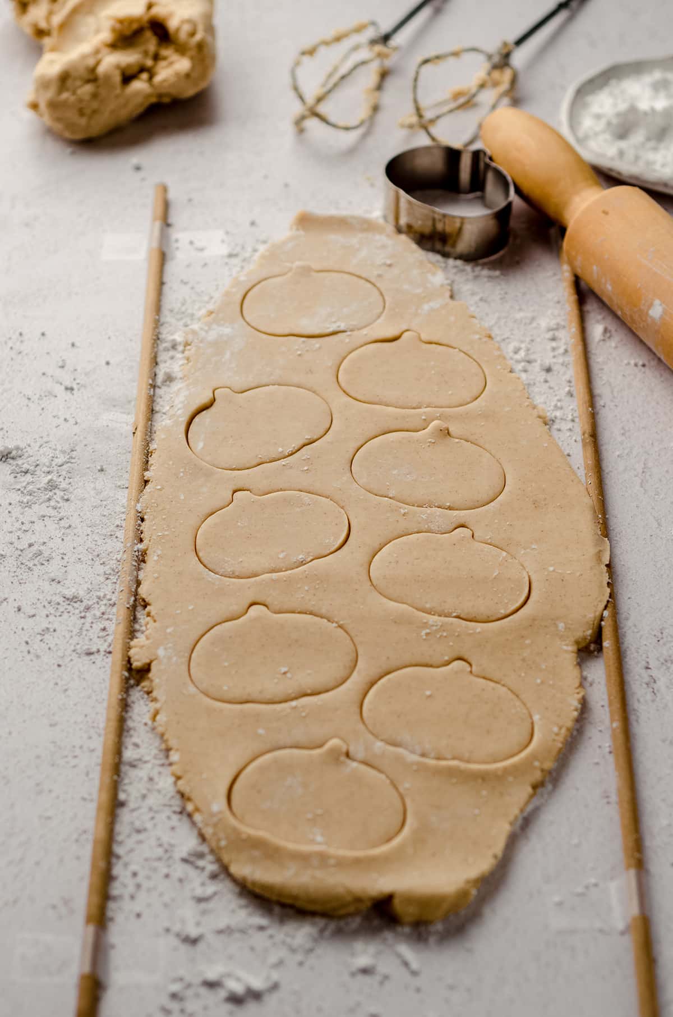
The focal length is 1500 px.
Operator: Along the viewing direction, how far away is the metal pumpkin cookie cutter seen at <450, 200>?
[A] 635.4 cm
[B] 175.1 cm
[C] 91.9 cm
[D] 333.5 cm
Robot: C
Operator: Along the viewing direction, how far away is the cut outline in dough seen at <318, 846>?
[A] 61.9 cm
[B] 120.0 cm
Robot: A
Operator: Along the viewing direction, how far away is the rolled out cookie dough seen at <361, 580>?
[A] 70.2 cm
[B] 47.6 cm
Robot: A
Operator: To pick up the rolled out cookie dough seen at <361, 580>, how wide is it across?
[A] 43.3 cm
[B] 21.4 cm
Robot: B
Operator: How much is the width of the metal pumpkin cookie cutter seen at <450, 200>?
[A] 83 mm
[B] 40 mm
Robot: A
